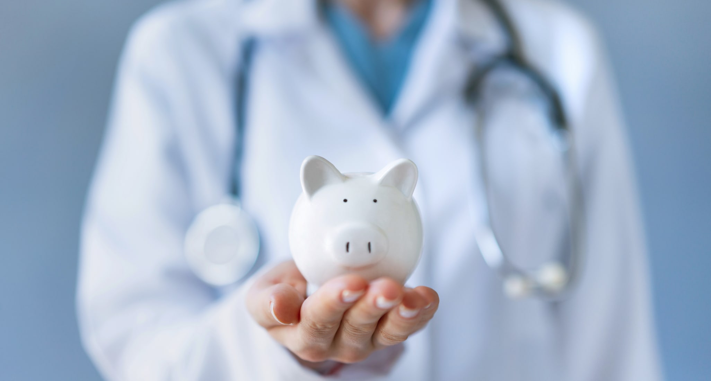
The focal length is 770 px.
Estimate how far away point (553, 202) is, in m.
0.466
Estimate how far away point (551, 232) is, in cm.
46.4
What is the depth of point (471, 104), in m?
0.471
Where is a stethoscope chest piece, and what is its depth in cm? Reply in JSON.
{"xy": [222, 244], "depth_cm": 41.5}
